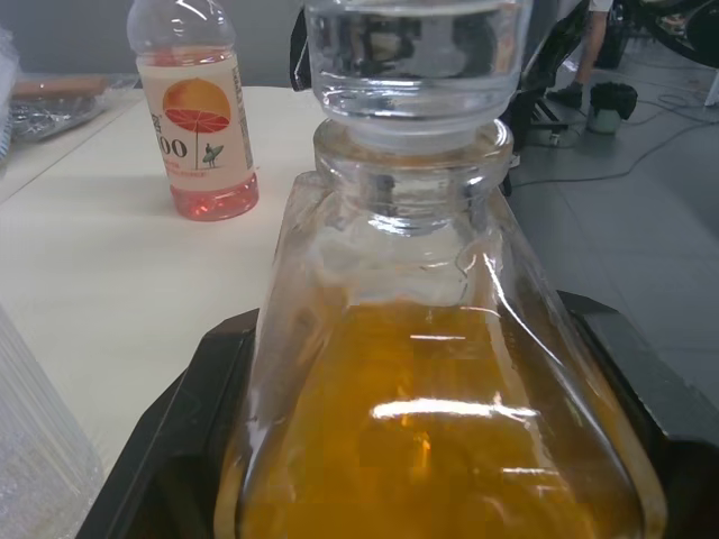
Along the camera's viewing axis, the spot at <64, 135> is 454 mm out.
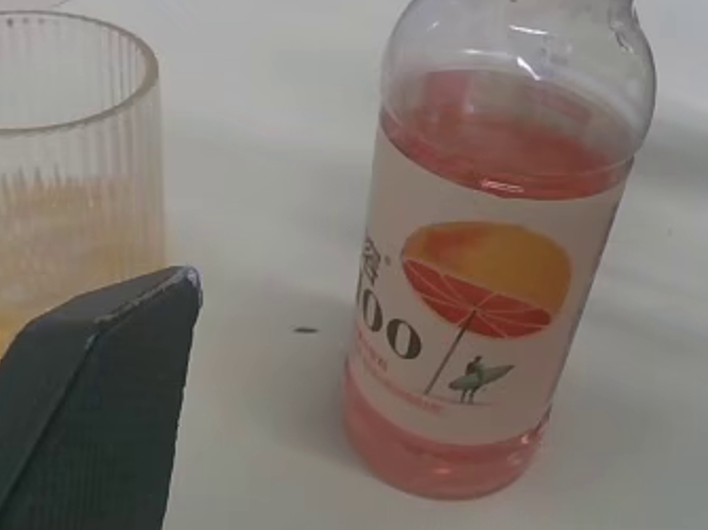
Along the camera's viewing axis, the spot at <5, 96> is 248 mm out.
